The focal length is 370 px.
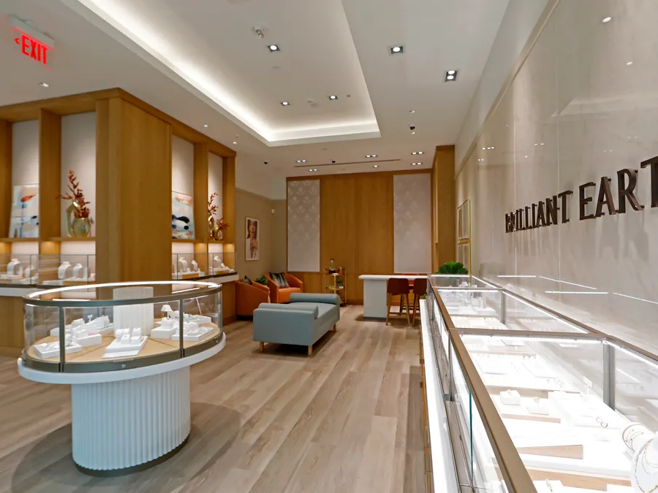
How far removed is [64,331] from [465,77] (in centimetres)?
479

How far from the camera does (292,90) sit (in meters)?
5.83

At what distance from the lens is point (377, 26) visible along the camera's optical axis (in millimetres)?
3524

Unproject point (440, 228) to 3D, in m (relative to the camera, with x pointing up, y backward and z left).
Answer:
(0.36, -7.58, -2.25)

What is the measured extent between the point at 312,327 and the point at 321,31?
3.76m

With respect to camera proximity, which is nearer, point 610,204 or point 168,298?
point 610,204

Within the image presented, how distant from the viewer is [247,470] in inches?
99.1

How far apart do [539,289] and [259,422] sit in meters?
2.48

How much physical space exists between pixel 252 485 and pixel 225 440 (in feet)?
2.08

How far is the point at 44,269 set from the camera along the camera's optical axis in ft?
16.4

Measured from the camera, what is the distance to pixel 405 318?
8.23 m

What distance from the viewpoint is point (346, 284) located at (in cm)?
1056

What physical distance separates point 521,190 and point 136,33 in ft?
14.2

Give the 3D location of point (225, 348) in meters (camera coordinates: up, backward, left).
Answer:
(-1.58, -5.68, 1.60)

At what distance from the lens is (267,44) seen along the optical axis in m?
4.44

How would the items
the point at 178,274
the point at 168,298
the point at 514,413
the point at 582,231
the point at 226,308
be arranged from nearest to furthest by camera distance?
1. the point at 514,413
2. the point at 582,231
3. the point at 168,298
4. the point at 178,274
5. the point at 226,308

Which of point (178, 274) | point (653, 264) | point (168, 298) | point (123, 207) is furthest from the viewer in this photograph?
point (178, 274)

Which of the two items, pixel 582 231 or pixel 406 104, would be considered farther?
pixel 406 104

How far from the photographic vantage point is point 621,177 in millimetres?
1446

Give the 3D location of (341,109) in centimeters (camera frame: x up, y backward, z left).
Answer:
(247, -668, -22)

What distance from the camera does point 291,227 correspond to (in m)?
11.1

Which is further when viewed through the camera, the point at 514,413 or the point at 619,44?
the point at 619,44

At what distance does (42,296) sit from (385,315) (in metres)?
6.57
